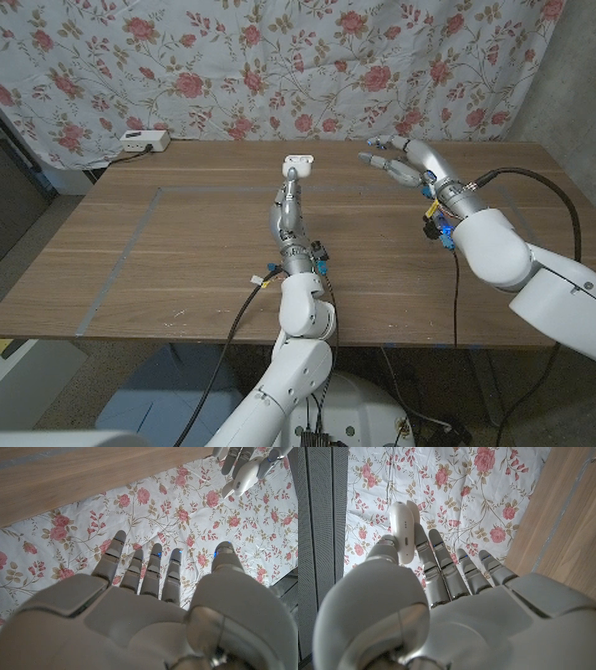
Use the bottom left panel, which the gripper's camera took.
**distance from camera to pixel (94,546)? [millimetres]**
~617 mm

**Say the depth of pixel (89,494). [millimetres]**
~573 mm

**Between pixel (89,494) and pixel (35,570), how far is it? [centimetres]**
~34 cm

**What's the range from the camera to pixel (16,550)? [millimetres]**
~556 mm

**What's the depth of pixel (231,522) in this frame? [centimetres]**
~75 cm

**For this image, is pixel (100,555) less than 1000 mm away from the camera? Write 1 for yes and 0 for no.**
1

